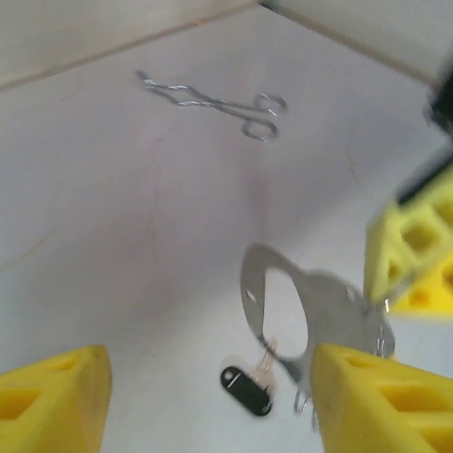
the black-headed key at (245,390) lateral offset: Right 3.1 centimetres.
viewer distance to the black-headed key at (245,390): 30.4 centimetres.
Fingers up or down in cam image for the black-headed key at (245,390): Down.
